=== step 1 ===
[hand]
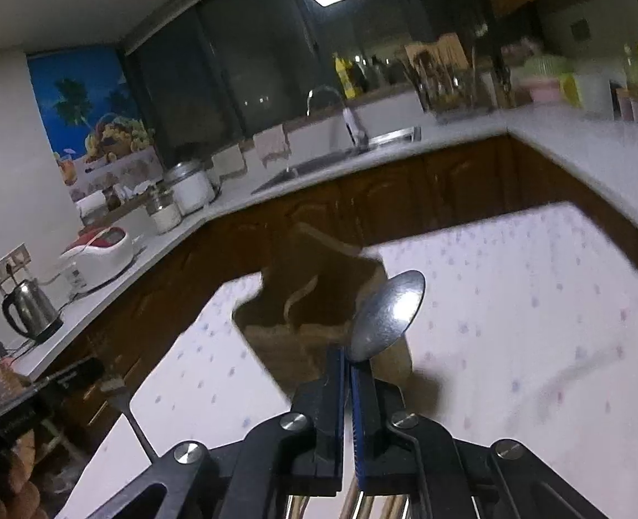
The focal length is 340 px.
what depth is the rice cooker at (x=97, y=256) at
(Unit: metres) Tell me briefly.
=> It's about 1.13 metres away.
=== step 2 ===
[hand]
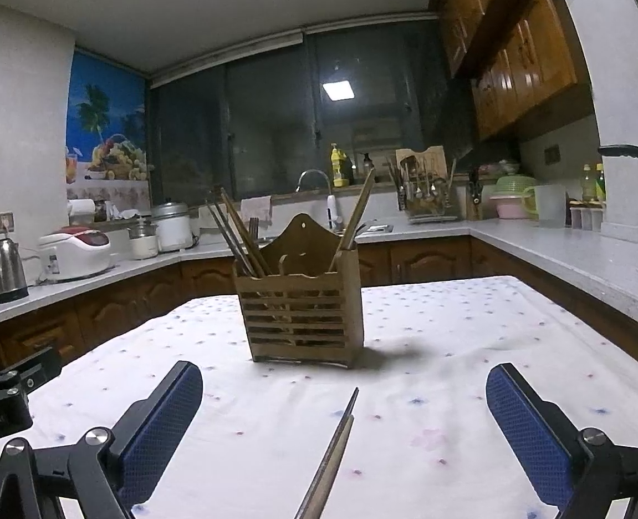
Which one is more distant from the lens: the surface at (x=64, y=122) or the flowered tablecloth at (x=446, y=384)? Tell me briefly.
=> The more distant is the surface at (x=64, y=122).
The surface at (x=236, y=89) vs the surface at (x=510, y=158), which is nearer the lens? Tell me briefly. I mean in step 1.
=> It looks like the surface at (x=510, y=158) is nearer.
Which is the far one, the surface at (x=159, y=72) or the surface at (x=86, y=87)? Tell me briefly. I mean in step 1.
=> The surface at (x=159, y=72) is further.
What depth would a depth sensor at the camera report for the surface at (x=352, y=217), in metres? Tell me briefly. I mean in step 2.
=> About 0.40 metres.
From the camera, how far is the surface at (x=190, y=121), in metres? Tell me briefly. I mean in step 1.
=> 2.17 metres from the camera.
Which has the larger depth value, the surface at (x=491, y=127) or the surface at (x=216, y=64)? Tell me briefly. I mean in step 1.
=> The surface at (x=216, y=64) is farther.
